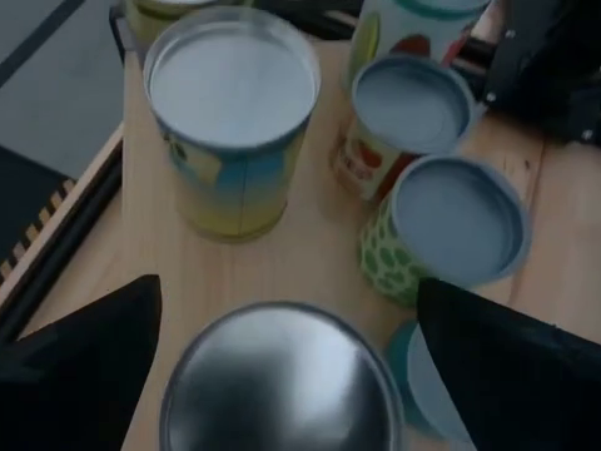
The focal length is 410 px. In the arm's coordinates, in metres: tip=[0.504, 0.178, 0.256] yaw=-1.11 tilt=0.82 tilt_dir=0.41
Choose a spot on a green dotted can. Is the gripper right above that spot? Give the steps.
Green dotted can: at (447, 231)
Where the gripper would land: (294, 312)
Error right in the image ≈ 0.077 m
Error up in the image ≈ 0.050 m
Image right, in the arm's axes = (cos(yaw), sin(yaw)) = (cos(-1.11), sin(-1.11)) = (0.445, -0.896)
Image up, in the arm's axes = (-sin(yaw), cos(yaw)) = (0.896, 0.445)
Move = error right × image right + error up × image up = 0.077 × (0.445, -0.896) + 0.050 × (0.896, 0.445) = (0.079, -0.047) m
New position = tip + move = (0.504, 0.178) + (0.079, -0.047) = (0.583, 0.131) m
Length of the move = √(0.079² + (-0.047)²) = 0.092 m
Lined up (within 0.02 m)? 0.092 ≥ 0.02, so no
